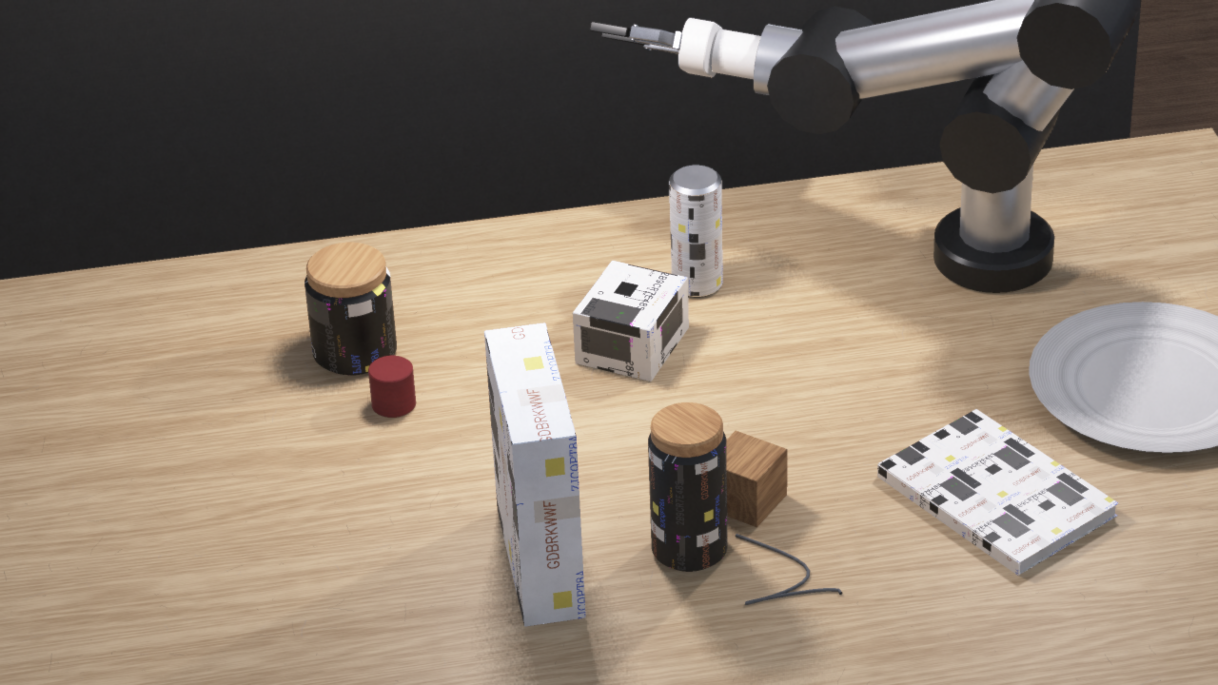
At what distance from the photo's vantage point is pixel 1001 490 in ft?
9.103

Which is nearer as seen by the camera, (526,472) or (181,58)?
(526,472)

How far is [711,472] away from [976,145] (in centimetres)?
52.1

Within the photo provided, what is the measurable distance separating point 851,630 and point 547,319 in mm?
559

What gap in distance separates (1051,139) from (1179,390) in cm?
76.7

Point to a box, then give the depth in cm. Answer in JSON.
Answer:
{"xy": [631, 321], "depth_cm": 292.8}

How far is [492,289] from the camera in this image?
3090 mm

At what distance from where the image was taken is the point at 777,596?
268.5 cm

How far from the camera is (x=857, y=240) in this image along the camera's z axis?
123.61 inches

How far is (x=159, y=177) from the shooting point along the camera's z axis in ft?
11.247

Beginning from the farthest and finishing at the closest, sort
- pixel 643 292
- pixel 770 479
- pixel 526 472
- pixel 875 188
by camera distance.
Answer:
pixel 875 188, pixel 643 292, pixel 770 479, pixel 526 472

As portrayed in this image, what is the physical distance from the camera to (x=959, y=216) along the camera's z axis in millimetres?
3107

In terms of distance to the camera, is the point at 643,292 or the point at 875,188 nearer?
the point at 643,292

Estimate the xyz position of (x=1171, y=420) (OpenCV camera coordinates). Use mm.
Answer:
(544, 75, 2870)

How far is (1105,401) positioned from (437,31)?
3.050ft

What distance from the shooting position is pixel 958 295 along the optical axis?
10.019ft

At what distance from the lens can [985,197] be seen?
3.016 meters

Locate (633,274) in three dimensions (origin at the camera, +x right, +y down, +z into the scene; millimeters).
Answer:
(24, -69, 2992)
